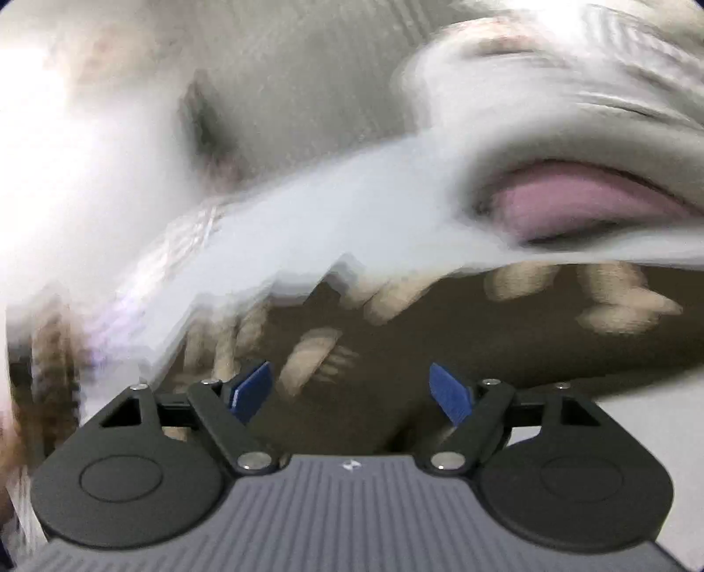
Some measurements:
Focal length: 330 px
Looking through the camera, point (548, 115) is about 0.9 feet away.
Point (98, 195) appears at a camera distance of 5.3 feet.
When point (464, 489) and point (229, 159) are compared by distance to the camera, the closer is point (464, 489).
